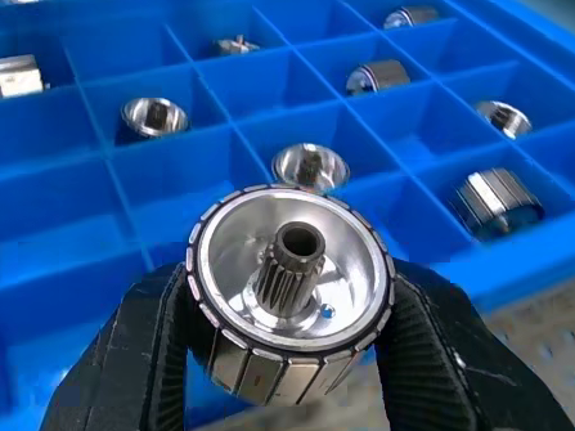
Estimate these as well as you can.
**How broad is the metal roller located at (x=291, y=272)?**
Around 3.4 cm, I'd say.

